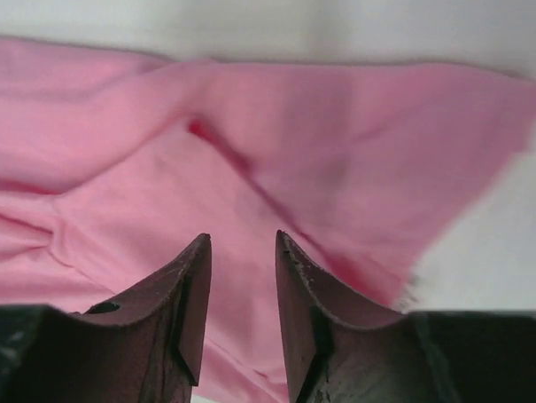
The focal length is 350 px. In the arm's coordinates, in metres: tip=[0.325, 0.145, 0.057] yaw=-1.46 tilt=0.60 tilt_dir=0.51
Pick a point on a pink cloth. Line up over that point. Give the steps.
Pink cloth: at (261, 181)
Spot straight below the gripper: (263, 208)
Error right in the image ≈ -0.001 m
Error up in the image ≈ 0.014 m
Image right, in the arm's axes = (cos(yaw), sin(yaw)) = (cos(-1.46), sin(-1.46)) = (0.111, -0.994)
Image up, in the arm's axes = (-sin(yaw), cos(yaw)) = (0.994, 0.111)
Move = error right * image right + error up * image up = -0.001 * (0.111, -0.994) + 0.014 * (0.994, 0.111) = (0.014, 0.003) m
Target = tip + move = (0.325, 0.145) + (0.014, 0.003) = (0.339, 0.148) m
Distance to move = sqrt(0.014^2 + 0.003^2) = 0.014 m
Lined up before the move (within 0.02 m)? 0.014 < 0.02, so yes
